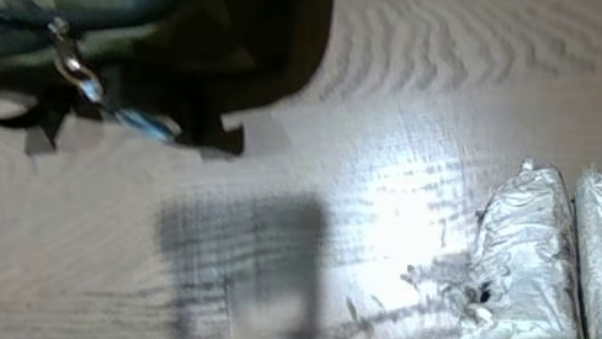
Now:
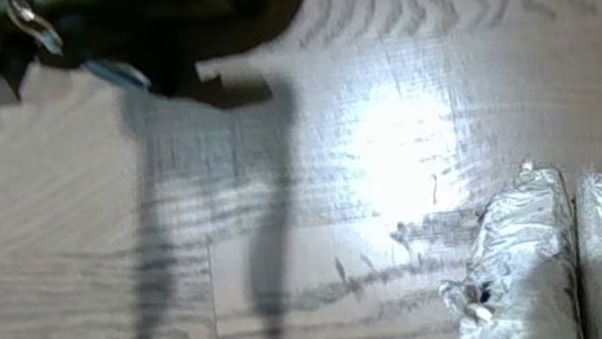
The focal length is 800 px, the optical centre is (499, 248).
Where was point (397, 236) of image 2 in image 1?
[406, 277]
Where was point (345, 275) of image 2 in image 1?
[356, 315]
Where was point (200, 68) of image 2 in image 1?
[224, 119]
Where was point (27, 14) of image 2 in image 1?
[73, 64]
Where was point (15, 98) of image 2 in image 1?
[51, 146]
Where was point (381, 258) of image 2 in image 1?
[391, 298]
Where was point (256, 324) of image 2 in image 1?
out of view
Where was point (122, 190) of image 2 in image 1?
[147, 233]
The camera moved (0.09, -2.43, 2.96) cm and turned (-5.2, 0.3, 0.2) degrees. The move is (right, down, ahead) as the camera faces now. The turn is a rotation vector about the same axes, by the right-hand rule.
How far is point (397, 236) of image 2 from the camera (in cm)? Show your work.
Match in image 1: (406, 277)
Lens distortion: small
Without the rotation = (406, 277) rotated by (5.2, -0.3, -0.2) degrees = (402, 205)
Parallax in y = 205 - 236 = -31 px
Pixels from centre = 205 - 248 = -43 px
Depth = (focal length · move down - pixels from centre · move ahead) / parallax = (800 · (-2.43) - (-43) · 2.96) / (-31) = (-1944 - (-127.28)) / (-31) = -1816.72 / (-31) = 58.6 cm
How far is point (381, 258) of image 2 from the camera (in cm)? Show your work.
Match in image 1: (391, 298)
Lens distortion: small
Without the rotation = (391, 298) rotated by (5.2, -0.3, -0.2) degrees = (387, 226)
Parallax in y = 226 - 258 = -32 px
Pixels from centre = 226 - 248 = -22 px
Depth = (focal length · move down - pixels from centre · move ahead) / parallax = (800 · (-2.43) - (-22) · 2.96) / (-32) = (-1944 - (-65.12)) / (-32) = -1878.88 / (-32) = 58.7 cm
